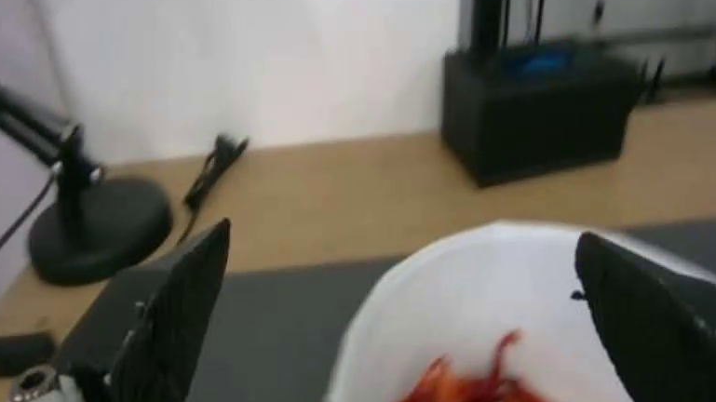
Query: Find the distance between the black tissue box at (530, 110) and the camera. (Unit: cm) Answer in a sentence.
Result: The black tissue box at (530, 110) is at a depth of 49.4 cm.
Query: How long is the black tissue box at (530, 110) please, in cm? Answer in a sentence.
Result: Measured end to end, the black tissue box at (530, 110) is approximately 22.6 cm.
